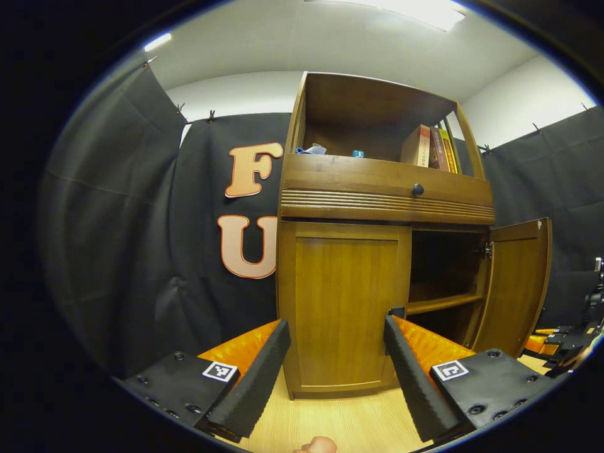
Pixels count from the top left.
> is the spot at pixel (284, 81) more distant from the lens than the spot at pixel (317, 196)
yes
> is the spot at pixel (209, 342) more distant from the lens than the spot at pixel (479, 238)
yes
> is the spot at pixel (166, 238) more distant from the lens than the spot at pixel (421, 165)
yes
> the depth at the spot at pixel (189, 329)? Answer in a sentence.
The depth is 768mm.
